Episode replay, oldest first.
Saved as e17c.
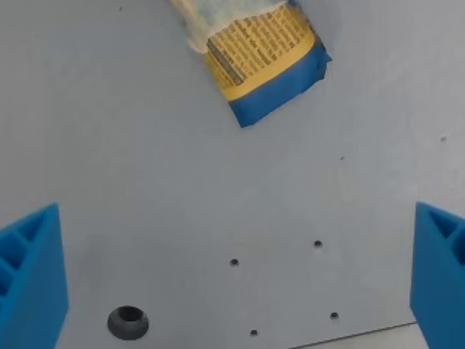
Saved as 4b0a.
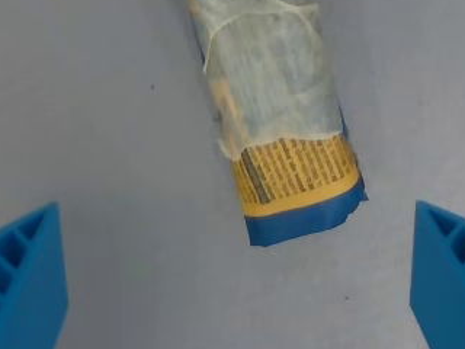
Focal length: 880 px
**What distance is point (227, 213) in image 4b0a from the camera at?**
0.307 m

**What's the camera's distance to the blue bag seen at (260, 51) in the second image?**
0.257 m

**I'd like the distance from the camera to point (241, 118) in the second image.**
0.271 m

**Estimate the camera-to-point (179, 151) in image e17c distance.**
0.353 m

